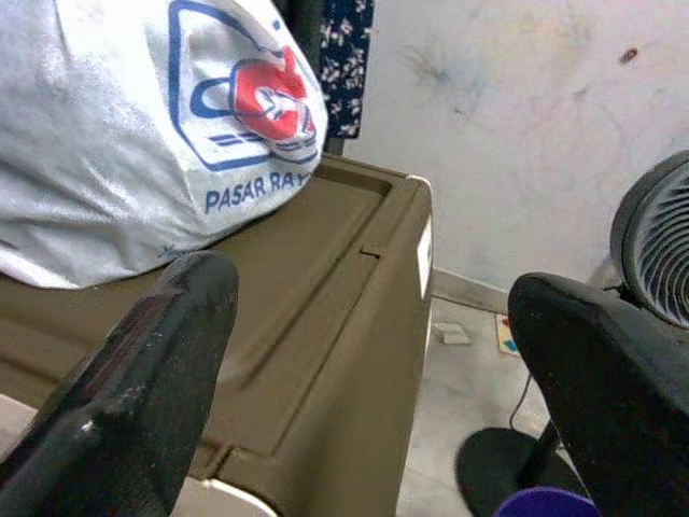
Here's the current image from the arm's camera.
Prompt: Would pixel x=176, y=417 be more than 5cm from the camera in this shot? True or false?
Response: True.

Prompt: Say the depth of pixel x=345, y=334.
Response: 23.4cm.

Prompt: In three-dimensional space, how far apart are pixel x=289, y=331 and pixel x=176, y=417?
Response: 16.9cm.

